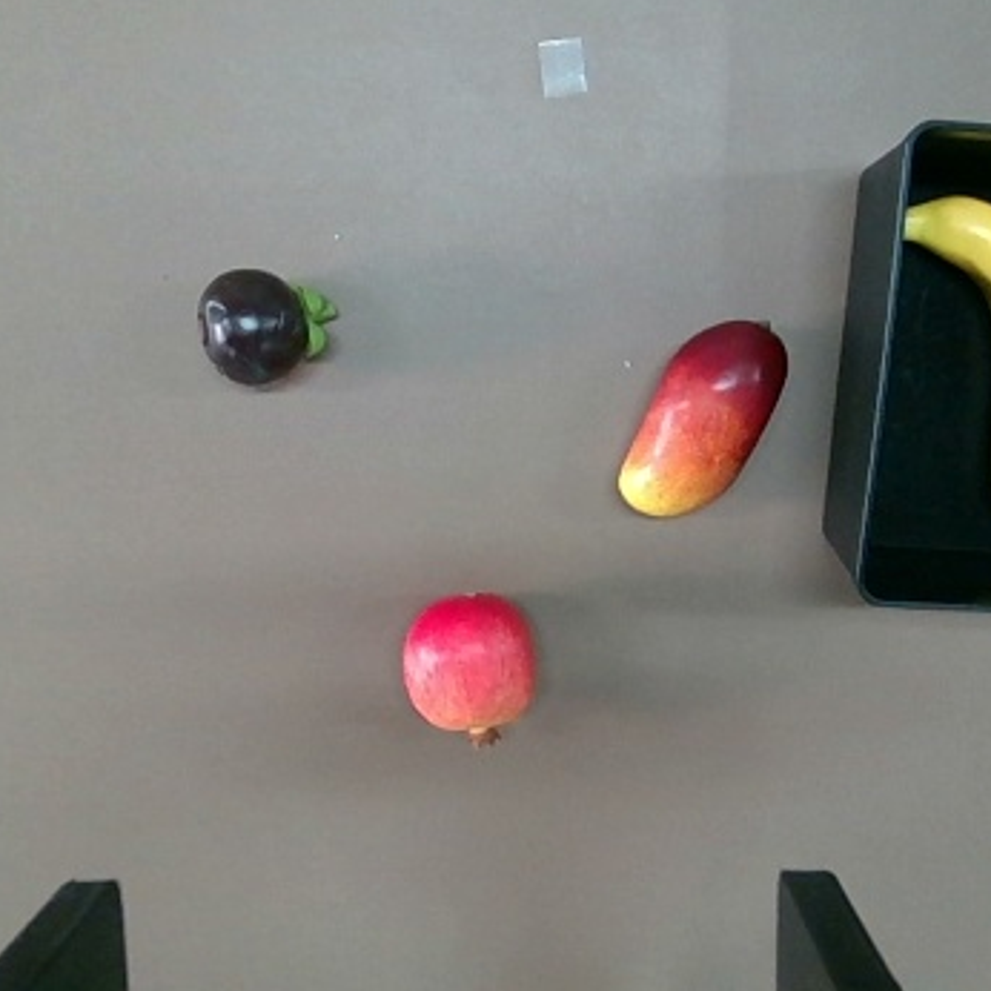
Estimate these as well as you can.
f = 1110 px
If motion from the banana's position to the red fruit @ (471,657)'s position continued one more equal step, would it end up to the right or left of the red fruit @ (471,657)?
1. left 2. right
1

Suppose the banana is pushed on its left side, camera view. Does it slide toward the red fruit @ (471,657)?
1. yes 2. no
2

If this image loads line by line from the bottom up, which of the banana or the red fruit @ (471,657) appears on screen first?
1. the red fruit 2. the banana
1

